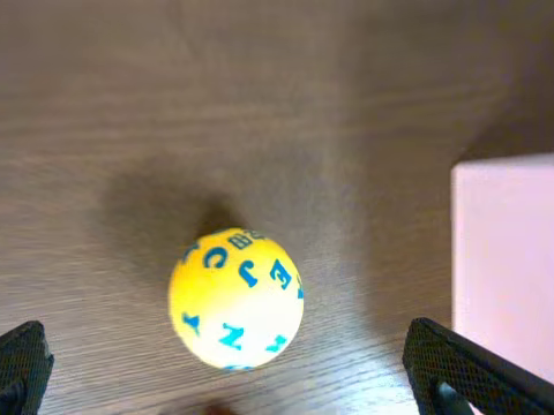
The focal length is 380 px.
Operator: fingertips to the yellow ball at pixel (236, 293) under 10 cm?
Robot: Yes.
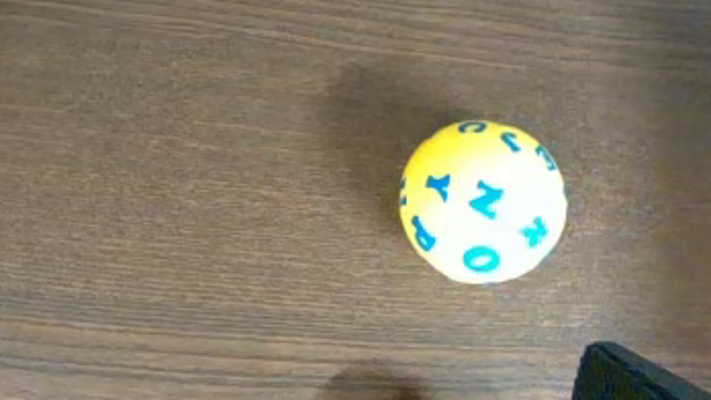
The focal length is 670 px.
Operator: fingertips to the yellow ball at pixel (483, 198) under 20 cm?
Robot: Yes.
